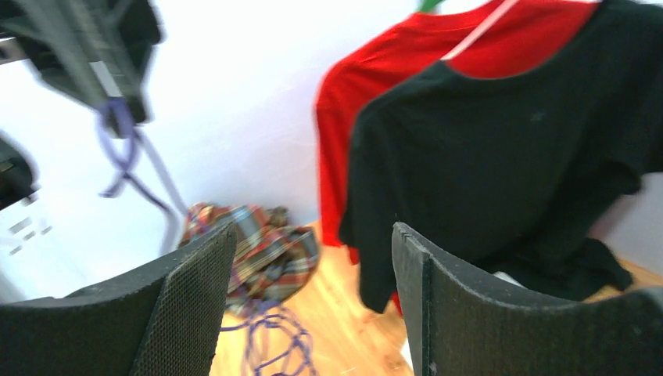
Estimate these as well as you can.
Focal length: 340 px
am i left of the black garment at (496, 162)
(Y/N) Y
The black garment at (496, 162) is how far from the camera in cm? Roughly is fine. 41 centimeters
